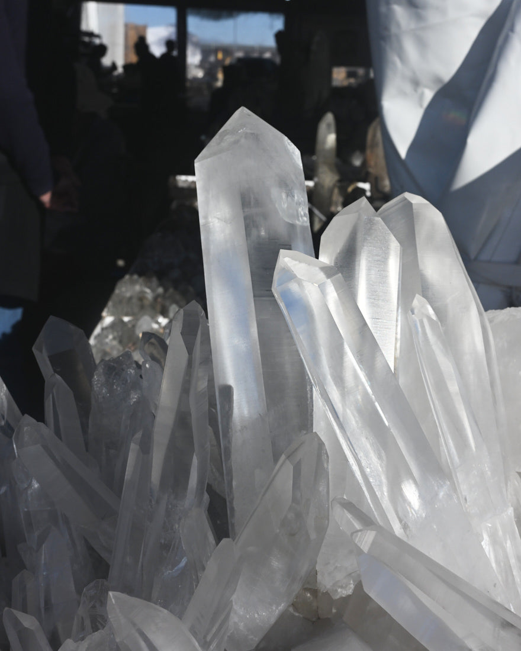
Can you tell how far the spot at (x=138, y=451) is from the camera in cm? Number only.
72.0
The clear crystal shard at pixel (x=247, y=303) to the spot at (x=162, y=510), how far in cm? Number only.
16.3
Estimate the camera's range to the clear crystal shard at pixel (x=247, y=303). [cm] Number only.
72.2
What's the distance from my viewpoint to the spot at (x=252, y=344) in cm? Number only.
72.1
